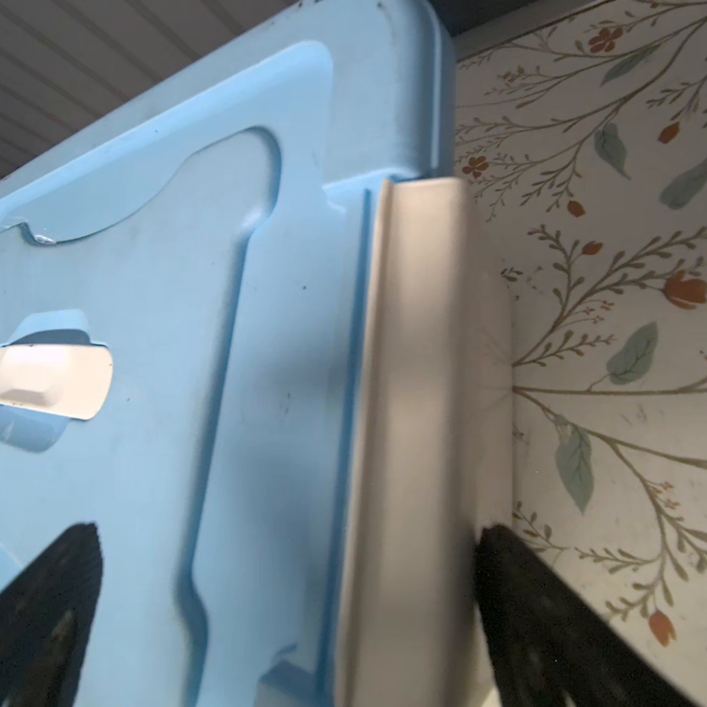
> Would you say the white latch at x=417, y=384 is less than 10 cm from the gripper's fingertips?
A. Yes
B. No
A.
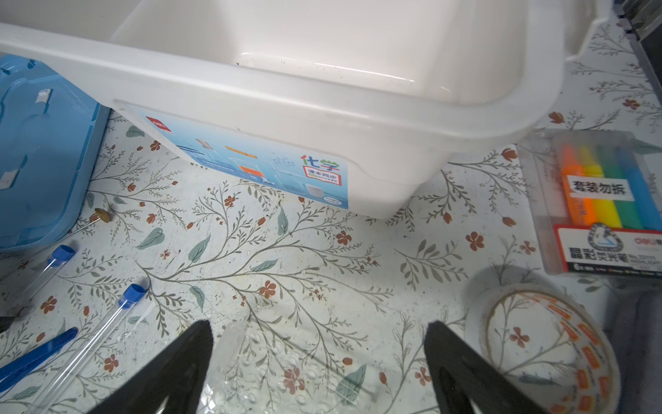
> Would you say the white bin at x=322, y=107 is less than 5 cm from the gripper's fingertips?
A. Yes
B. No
B.
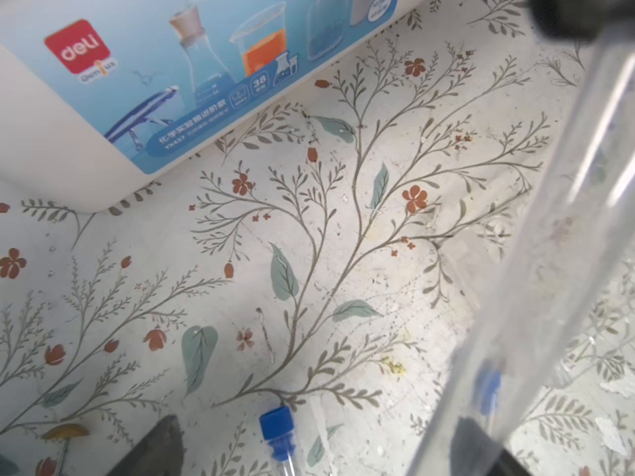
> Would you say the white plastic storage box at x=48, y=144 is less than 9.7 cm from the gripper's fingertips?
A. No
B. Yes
A.
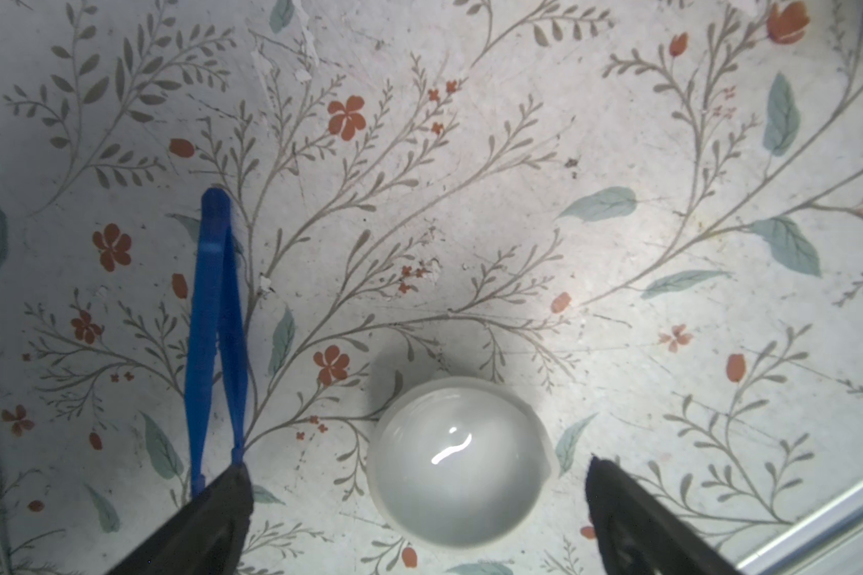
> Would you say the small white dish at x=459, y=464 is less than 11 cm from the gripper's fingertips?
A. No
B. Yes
B.
